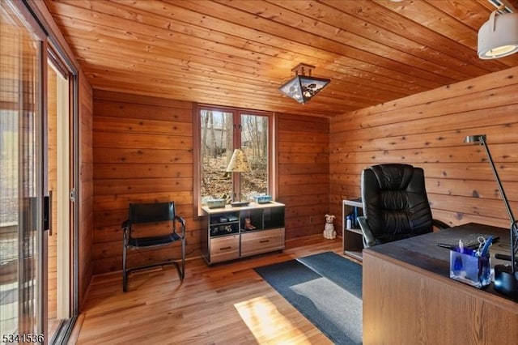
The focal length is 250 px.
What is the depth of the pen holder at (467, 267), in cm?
106.1
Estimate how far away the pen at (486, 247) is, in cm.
107.0
